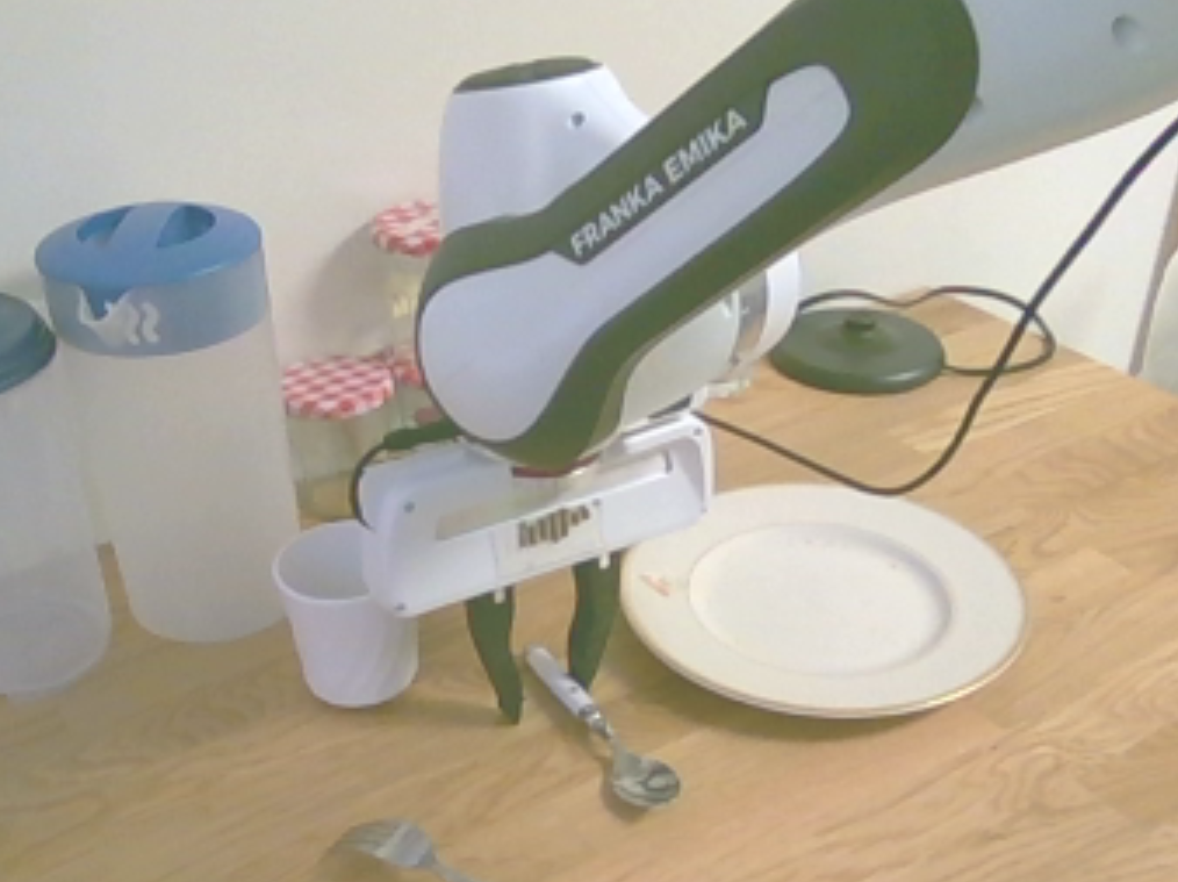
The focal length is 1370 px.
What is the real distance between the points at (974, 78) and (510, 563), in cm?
37.4
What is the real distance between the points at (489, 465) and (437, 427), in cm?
3.2
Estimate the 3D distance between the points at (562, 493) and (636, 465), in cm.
4.5
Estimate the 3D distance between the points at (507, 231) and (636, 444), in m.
0.218
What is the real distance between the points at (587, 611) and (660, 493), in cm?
7.9
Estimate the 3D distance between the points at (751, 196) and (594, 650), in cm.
38.5
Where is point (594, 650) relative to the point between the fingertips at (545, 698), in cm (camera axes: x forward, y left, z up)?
-1.5, -2.8, 2.9
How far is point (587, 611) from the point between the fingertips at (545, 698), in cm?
6.5
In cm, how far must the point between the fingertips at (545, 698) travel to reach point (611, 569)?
9.1
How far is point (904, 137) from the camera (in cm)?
40.5
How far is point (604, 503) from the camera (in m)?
0.731
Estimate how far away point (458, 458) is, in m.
0.683
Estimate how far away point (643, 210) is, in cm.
45.9
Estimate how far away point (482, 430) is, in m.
0.538
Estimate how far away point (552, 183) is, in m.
0.596
